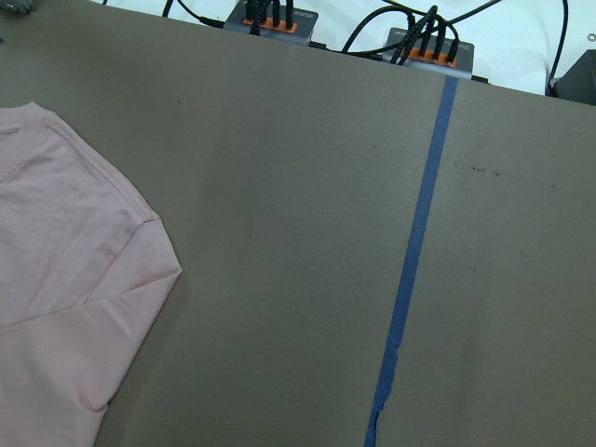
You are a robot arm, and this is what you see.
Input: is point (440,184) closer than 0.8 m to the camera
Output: yes
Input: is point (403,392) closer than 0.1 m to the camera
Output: no
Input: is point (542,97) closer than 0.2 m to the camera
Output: no
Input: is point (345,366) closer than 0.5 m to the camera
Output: yes
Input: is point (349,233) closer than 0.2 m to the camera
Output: no
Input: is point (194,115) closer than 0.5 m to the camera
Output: yes
